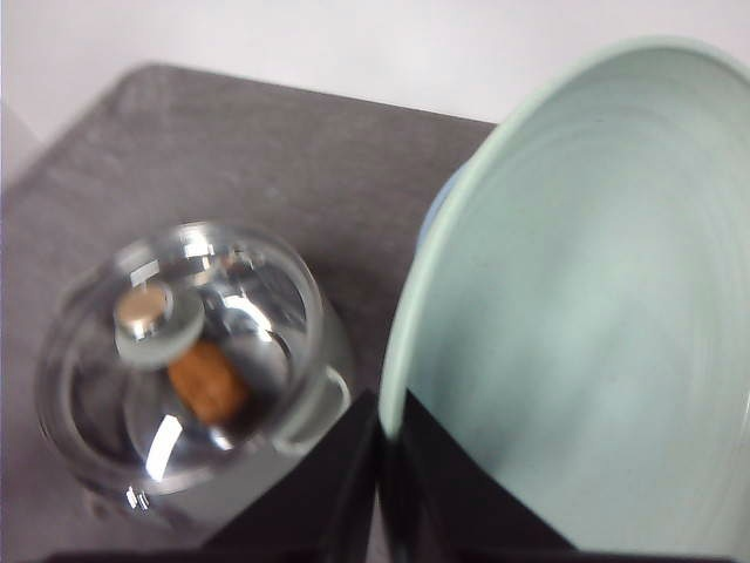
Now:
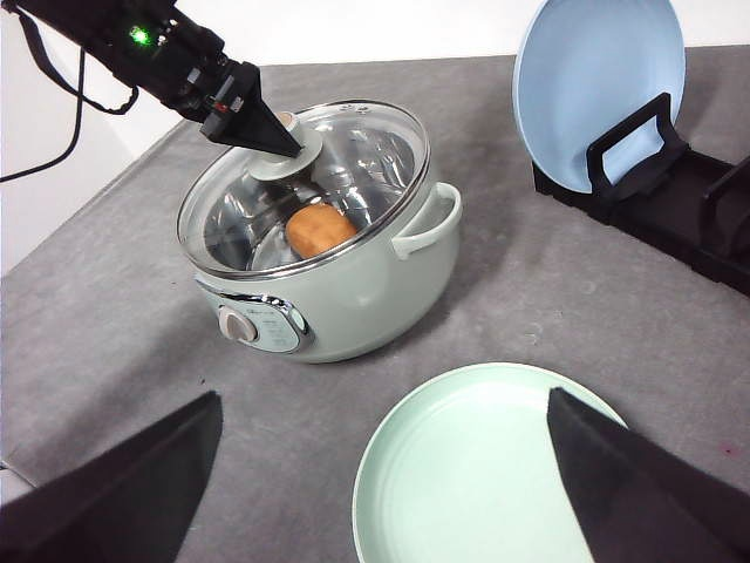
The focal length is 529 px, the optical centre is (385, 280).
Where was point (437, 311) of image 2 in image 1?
hidden
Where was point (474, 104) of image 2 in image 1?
[388, 178]
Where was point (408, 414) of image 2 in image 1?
out of view
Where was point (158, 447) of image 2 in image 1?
on the gripper
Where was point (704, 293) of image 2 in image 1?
hidden
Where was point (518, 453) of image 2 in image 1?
out of view
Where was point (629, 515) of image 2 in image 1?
on the gripper
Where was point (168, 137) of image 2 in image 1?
[47, 151]
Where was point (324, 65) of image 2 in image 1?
[232, 78]
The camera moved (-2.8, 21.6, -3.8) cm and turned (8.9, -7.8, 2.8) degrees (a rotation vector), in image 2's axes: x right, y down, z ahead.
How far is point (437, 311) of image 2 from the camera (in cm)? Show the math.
Same point in image 1: hidden, so can't triangulate
Depth ≈ 50.6 cm
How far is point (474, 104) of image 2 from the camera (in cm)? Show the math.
Same point in image 1: (388, 178)
Lens distortion: small
Corrected for the turn = (388, 178) rotated by (-8.9, 7.8, -2.8) degrees = (457, 259)
Shift in y = 259 - 104 = 155 px
Pixels from centre = 259 - 280 = -21 px
Depth = (focal length · move down - pixels from centre · move ahead) / shift = (529 · 21.6 - (-21) · (-3.8)) / 155 = (11426.4 - 79.8) / 155 = 11346.6 / 155 = 73.2 cm
